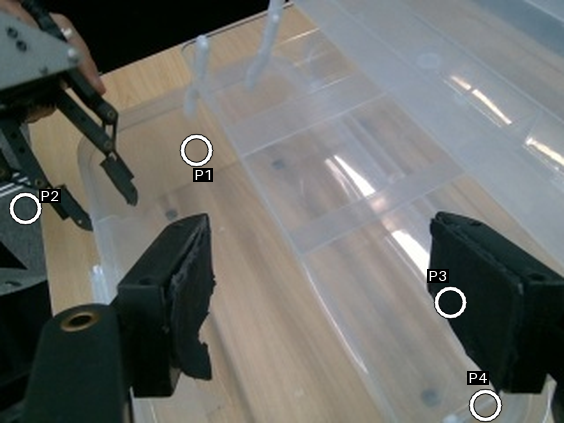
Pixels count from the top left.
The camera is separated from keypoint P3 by 91 millimeters.
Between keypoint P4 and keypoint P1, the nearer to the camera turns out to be keypoint P4.
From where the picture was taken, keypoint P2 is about 1293 millimeters away.
